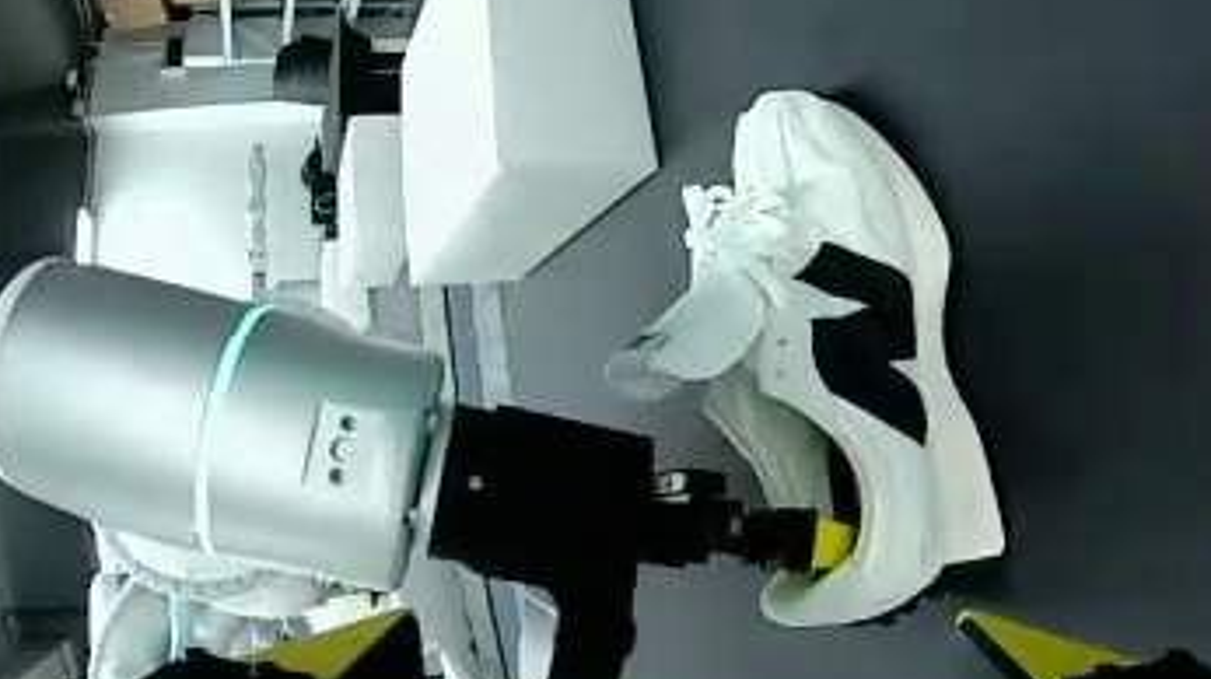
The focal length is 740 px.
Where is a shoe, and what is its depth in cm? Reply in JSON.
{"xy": [803, 320], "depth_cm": 34.0}
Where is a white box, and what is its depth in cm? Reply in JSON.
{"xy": [523, 82], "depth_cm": 53.9}
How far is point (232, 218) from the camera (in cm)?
410.6
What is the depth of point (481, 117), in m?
0.550
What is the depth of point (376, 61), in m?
3.282
